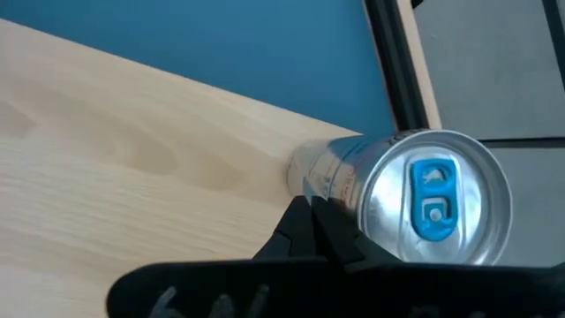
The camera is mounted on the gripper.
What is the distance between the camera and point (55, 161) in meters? 0.191
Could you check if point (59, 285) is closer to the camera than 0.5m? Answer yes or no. yes
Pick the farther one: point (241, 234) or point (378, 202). point (241, 234)
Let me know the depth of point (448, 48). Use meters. 1.062
